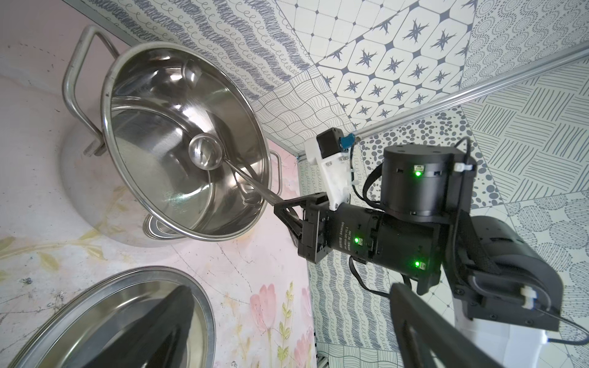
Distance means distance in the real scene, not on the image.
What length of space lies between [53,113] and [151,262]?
0.797ft

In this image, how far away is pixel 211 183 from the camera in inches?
18.75

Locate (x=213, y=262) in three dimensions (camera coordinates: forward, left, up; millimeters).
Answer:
(439, 164, -165)

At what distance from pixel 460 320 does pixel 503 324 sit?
0.099 feet

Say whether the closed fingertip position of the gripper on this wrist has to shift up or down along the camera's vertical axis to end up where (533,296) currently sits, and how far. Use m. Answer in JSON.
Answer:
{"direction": "down", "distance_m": 0.032}

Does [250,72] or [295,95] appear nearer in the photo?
[250,72]

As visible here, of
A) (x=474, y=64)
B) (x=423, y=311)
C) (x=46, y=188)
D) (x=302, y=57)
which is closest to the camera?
(x=423, y=311)

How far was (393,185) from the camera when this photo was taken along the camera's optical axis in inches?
7.65

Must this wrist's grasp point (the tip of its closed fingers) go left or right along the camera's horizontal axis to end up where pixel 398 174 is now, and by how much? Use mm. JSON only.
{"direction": "right", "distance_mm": 98}

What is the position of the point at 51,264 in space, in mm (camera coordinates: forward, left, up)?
(252, 292, -98)

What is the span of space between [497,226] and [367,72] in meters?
0.488

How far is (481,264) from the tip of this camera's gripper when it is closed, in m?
0.175

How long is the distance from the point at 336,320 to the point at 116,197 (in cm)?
75.6

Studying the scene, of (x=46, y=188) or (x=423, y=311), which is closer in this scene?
(x=423, y=311)

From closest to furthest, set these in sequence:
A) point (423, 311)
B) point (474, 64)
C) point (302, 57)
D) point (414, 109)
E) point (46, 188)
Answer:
point (423, 311) → point (46, 188) → point (302, 57) → point (474, 64) → point (414, 109)

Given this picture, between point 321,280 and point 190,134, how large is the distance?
2.207 ft

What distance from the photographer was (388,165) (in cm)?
19.7

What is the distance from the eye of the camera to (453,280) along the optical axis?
182 mm

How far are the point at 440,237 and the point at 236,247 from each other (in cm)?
42.6

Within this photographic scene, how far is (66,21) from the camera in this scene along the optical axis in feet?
1.059

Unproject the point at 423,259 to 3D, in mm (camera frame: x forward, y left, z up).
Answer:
(194, -125, -70)

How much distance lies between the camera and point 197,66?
0.327 meters

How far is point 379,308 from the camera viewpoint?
0.678 m

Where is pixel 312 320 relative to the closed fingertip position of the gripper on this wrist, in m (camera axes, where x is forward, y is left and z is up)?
(0.617, -0.077, -0.404)

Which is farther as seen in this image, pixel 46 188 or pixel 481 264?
pixel 46 188

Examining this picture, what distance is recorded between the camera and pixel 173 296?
0.084 meters

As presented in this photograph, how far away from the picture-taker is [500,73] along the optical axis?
0.618 meters
